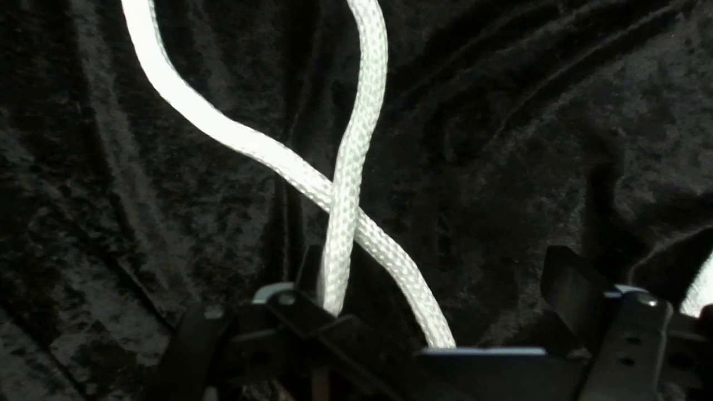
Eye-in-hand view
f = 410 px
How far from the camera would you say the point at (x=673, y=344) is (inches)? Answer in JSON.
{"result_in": 4.3}
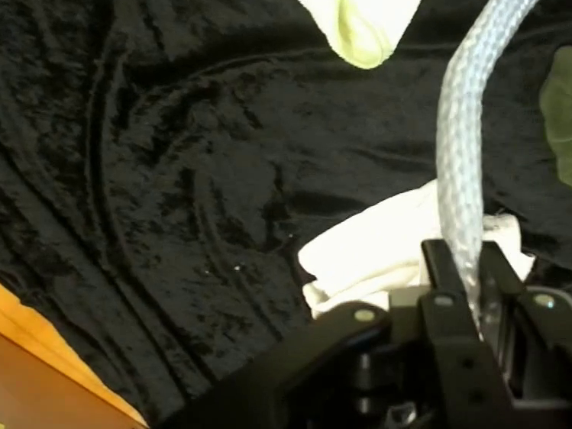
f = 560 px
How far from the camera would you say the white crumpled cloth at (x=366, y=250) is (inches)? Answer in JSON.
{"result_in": 18.5}
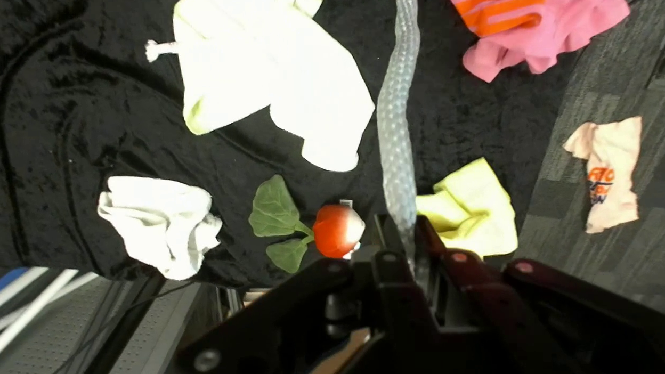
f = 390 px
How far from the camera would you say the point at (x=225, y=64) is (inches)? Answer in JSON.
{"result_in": 19.5}
